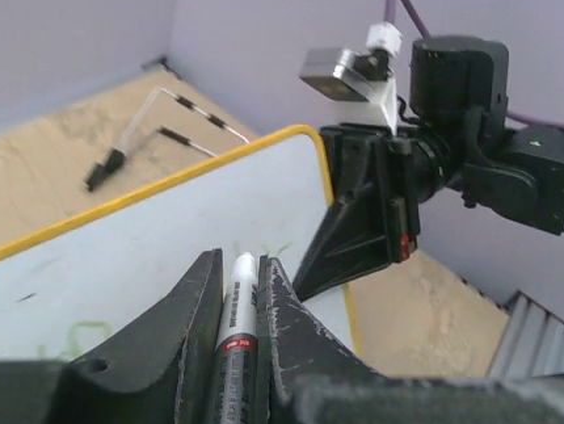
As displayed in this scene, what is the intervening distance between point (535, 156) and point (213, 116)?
565mm

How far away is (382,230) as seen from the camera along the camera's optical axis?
0.38m

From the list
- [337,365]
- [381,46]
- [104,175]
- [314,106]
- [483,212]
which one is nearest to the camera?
[337,365]

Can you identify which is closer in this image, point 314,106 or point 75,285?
point 75,285

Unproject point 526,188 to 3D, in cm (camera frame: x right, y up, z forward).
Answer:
(17.0, 1.7, 35.8)

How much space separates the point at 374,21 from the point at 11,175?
53.5 centimetres

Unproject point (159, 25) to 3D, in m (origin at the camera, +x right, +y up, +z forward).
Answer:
(-0.218, 0.332, 0.886)

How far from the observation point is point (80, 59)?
78.2 centimetres

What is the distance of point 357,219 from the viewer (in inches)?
14.55

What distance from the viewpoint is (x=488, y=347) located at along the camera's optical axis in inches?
27.74

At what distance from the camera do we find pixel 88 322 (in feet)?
0.88

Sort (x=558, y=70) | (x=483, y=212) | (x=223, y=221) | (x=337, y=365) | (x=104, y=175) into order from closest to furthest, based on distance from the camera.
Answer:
(x=337, y=365), (x=223, y=221), (x=558, y=70), (x=104, y=175), (x=483, y=212)

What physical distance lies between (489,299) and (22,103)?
0.75m

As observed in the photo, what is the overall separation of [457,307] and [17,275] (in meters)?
0.63

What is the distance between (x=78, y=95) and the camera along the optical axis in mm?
805

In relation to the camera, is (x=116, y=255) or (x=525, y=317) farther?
(x=525, y=317)

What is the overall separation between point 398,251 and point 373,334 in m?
0.31

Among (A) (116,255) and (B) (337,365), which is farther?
(A) (116,255)

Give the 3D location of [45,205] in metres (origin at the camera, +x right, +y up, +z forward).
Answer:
(-0.301, 0.009, 0.641)

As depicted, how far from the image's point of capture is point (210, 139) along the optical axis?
2.685 feet

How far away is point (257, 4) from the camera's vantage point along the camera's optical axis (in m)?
0.80

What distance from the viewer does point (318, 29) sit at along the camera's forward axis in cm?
76.4

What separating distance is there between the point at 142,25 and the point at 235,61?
169 mm
